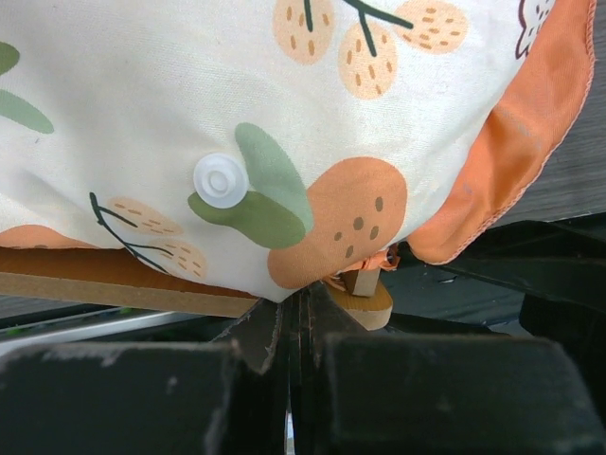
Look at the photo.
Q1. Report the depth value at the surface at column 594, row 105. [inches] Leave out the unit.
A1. 10.4

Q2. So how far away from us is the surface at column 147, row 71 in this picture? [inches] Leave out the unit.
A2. 3.2

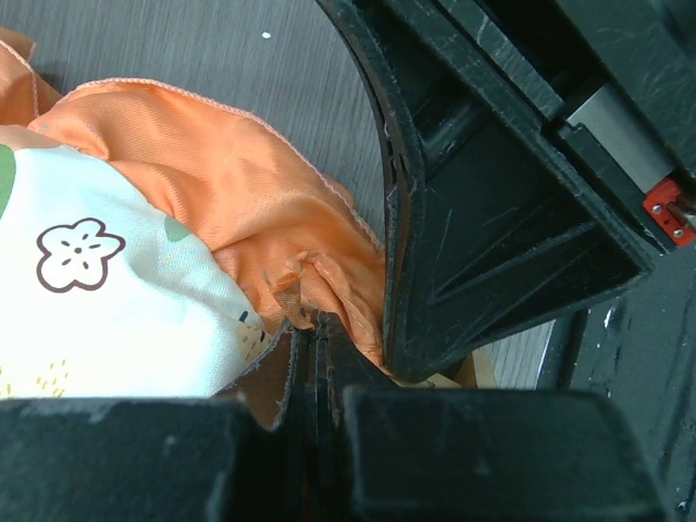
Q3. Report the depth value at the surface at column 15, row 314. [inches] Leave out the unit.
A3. 4.4

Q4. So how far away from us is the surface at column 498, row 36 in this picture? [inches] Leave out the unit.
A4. 3.2

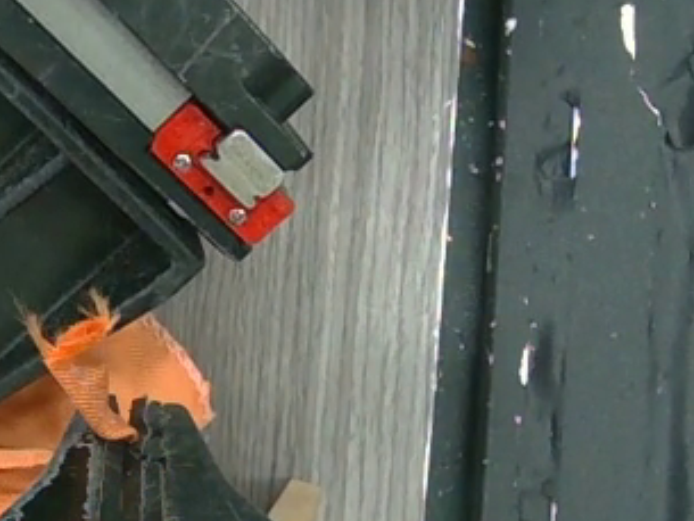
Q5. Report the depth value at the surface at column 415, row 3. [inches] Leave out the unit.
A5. 11.0

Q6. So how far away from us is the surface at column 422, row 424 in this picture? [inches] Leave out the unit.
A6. 10.5

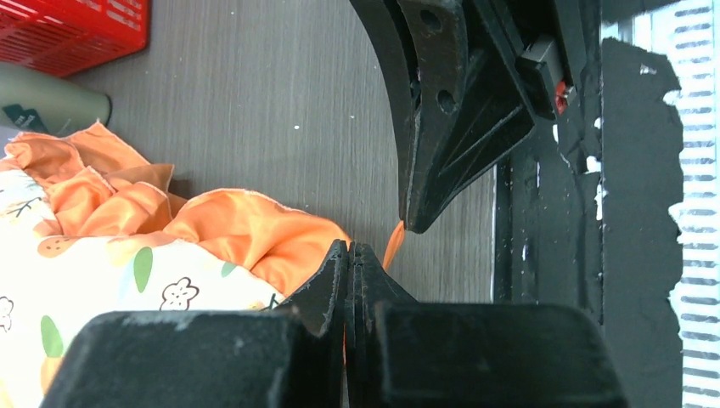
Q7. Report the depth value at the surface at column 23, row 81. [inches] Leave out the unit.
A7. 16.6

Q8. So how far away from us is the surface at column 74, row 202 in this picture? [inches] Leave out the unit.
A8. 11.8

